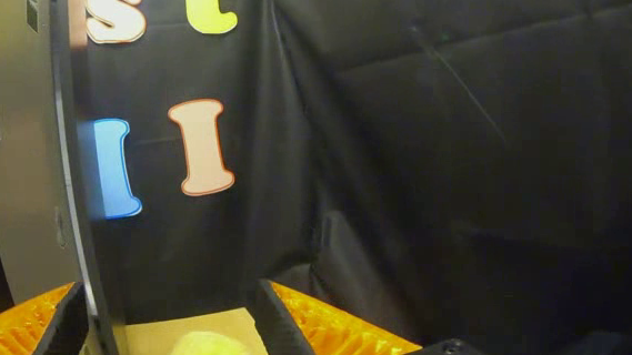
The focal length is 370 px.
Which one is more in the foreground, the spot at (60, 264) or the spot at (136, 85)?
The spot at (60, 264).

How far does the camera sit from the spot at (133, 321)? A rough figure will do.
89 centimetres.

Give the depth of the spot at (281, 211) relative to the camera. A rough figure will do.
109 centimetres.

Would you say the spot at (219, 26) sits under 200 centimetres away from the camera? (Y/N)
Y.

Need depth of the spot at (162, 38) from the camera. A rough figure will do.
89 centimetres.

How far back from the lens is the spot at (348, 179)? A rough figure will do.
97 centimetres.

